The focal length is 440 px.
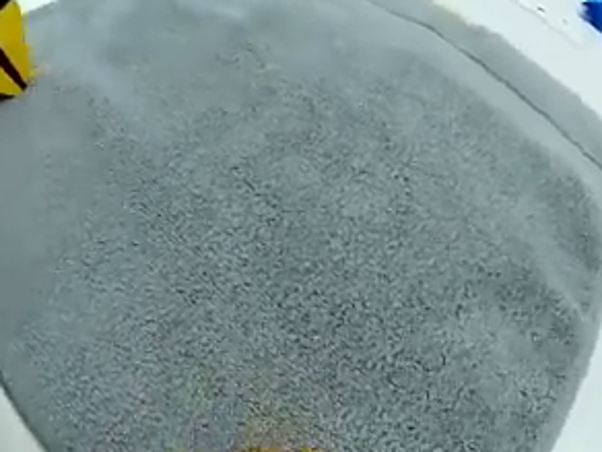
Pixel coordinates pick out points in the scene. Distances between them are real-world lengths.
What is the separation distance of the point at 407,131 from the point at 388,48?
7.5 centimetres

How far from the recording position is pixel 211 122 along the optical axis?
7.23 inches

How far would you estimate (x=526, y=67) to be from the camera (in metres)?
0.279

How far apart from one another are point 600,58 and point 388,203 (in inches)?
14.47

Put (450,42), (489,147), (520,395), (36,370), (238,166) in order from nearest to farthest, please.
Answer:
(36,370) → (520,395) → (238,166) → (489,147) → (450,42)

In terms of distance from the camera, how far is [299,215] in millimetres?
164

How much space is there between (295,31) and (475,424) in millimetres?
218

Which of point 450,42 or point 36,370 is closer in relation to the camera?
point 36,370

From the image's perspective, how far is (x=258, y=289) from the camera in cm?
14.5

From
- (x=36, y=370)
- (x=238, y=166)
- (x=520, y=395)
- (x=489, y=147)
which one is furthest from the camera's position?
(x=489, y=147)

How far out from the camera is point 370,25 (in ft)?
0.849

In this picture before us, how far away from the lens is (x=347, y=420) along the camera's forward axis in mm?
125

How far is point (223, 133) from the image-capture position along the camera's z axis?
0.181 m

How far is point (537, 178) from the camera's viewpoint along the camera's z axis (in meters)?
0.206

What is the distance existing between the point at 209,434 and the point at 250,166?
0.338 feet

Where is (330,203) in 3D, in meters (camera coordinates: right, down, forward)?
(0.012, -0.009, 0.170)

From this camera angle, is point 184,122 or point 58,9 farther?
point 58,9

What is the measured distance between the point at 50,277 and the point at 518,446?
177 millimetres

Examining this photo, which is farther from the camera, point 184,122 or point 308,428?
point 184,122

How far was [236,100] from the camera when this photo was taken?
19.4cm

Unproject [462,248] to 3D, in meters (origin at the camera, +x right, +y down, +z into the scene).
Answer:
(0.066, 0.008, 0.170)

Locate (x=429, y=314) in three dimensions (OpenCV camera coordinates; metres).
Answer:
(0.047, 0.031, 0.151)
